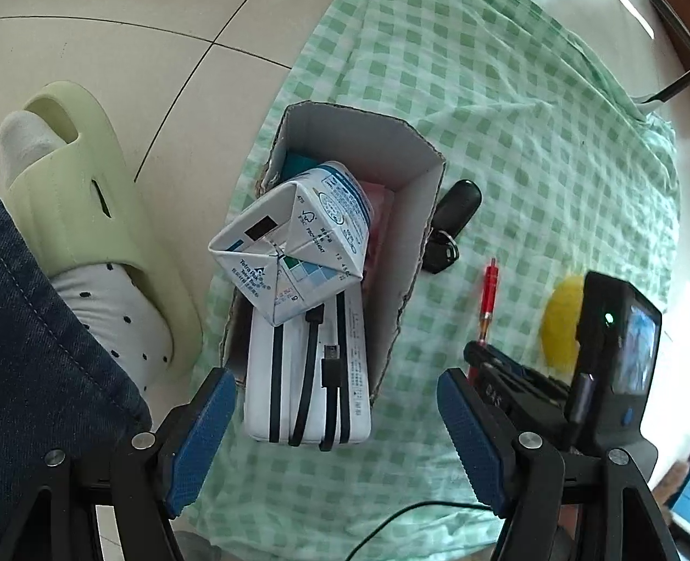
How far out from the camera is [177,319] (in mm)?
247

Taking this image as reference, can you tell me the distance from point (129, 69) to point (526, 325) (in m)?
0.477

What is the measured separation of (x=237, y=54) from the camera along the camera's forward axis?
24.9 cm

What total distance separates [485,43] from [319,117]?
0.819 feet

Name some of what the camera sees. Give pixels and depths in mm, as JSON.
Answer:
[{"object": "box", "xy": [415, 218], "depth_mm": 200}]

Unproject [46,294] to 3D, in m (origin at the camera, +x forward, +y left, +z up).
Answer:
(0.097, 0.120, -0.006)

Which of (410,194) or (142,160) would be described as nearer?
(410,194)

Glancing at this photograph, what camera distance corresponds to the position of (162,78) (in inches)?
9.39

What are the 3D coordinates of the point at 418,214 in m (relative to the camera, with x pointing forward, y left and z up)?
(0.194, -0.043, 0.039)

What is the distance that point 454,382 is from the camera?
102 mm

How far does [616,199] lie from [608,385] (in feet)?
1.098

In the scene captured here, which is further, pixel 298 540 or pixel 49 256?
pixel 298 540

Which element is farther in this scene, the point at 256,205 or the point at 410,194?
the point at 410,194

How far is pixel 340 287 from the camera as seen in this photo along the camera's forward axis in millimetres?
132

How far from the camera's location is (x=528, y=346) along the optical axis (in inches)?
12.56

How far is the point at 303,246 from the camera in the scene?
0.126 m

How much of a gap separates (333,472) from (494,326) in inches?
8.35

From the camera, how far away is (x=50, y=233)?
13.8 centimetres
